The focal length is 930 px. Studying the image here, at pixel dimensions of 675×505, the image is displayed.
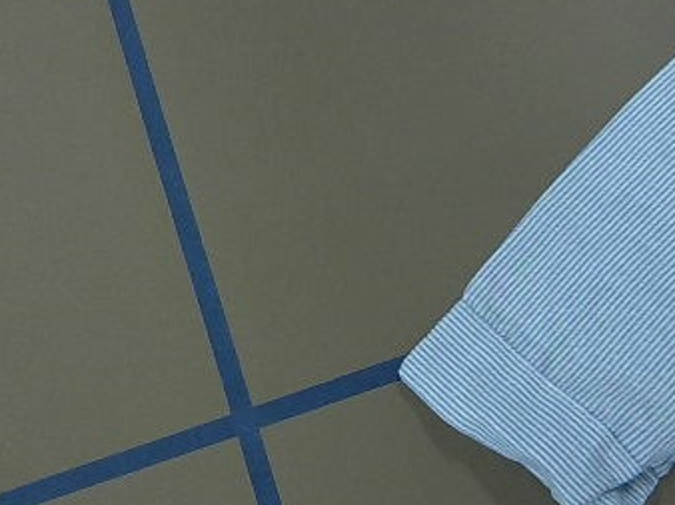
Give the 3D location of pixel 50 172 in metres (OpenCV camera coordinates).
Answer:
(-0.136, -0.038, 0.449)

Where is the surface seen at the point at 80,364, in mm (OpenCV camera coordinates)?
(-117, 51, 435)

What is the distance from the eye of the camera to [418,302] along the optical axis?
424 millimetres

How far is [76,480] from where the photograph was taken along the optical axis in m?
0.427

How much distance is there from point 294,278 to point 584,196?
0.139 meters

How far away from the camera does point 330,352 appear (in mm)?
425

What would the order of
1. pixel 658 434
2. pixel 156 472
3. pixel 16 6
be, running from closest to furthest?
pixel 658 434, pixel 156 472, pixel 16 6

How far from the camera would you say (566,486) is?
0.389 metres

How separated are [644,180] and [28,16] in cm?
30.7

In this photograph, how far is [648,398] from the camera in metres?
0.402

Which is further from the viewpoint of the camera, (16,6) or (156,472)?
(16,6)

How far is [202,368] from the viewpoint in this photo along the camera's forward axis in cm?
42.9

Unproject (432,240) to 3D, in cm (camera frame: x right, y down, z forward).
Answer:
(4.4, -0.6, 42.7)

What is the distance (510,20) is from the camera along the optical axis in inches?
17.23

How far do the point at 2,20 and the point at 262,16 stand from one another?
0.424 ft

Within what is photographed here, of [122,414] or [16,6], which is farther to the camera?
[16,6]

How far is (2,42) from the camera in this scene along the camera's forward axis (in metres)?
0.460

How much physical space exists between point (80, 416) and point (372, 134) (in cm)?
18.5

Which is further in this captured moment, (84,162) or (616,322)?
(84,162)

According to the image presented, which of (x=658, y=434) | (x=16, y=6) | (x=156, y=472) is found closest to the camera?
(x=658, y=434)

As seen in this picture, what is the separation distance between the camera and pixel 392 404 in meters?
0.419

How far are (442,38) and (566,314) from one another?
5.62 inches

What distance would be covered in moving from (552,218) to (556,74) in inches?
2.73
